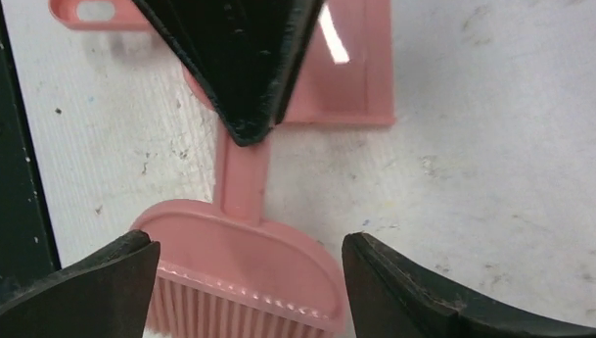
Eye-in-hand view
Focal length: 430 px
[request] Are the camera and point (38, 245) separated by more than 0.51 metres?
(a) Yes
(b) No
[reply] b
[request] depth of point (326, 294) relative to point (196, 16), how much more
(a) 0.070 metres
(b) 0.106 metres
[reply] a
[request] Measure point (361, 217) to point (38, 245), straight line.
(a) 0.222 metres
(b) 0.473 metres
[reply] a
